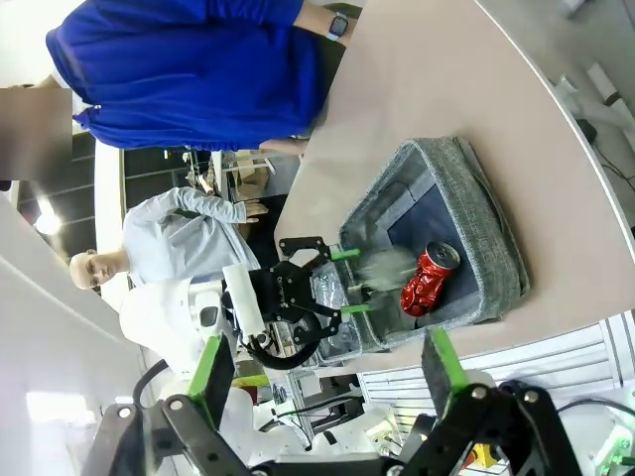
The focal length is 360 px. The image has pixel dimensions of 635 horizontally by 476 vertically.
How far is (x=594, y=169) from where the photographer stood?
26.5cm

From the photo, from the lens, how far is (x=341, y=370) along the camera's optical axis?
3.376 ft

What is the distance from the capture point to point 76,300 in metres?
3.086

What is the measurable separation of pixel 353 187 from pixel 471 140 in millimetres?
348

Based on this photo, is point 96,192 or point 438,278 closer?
point 438,278

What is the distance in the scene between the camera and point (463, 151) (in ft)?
1.355

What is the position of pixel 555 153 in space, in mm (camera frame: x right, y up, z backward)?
(244, 94, -305)

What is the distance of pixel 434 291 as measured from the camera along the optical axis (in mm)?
486

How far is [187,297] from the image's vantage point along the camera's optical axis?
435 millimetres

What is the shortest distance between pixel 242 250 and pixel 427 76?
107.0 cm

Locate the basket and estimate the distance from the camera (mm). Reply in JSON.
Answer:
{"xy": [486, 212], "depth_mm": 365}

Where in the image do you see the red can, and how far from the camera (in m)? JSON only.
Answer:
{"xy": [427, 277], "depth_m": 0.479}

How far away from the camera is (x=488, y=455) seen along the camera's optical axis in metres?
0.576

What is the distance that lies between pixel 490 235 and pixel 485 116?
149 mm

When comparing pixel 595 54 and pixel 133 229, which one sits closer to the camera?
pixel 595 54

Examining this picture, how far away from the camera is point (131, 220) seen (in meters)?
1.265

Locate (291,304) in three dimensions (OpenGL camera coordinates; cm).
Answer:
(-3.4, -7.6, -44.7)

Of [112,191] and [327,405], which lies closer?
[327,405]

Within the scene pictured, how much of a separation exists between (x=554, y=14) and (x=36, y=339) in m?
3.493
